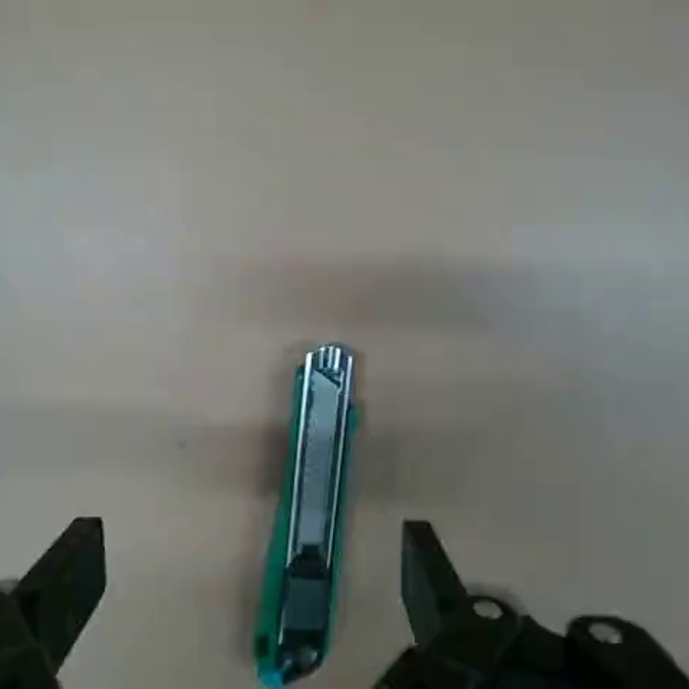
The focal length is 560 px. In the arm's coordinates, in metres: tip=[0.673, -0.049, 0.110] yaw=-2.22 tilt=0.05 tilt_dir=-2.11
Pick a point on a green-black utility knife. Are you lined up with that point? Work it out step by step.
Green-black utility knife: at (303, 559)
Where the gripper would land: (259, 432)
Offset right in the image ≈ 0.020 m
Offset up in the image ≈ -0.055 m
Image right, in the arm's axes = (cos(yaw), sin(yaw)) = (cos(-2.22), sin(-2.22)) = (-0.605, -0.797)
Image up, in the arm's axes = (-sin(yaw), cos(yaw)) = (0.797, -0.605)
Move = offset right × image right + offset up × image up = 0.020 × (-0.605, -0.797) + (-0.055) × (0.797, -0.605) = (-0.056, 0.017) m
New position = tip + move = (0.673, -0.049) + (-0.056, 0.017) = (0.617, -0.032) m
Length of the move = √((-0.056)² + 0.017²) = 0.059 m
Lined up (within 0.02 m)? 0.059 ≥ 0.02, so no
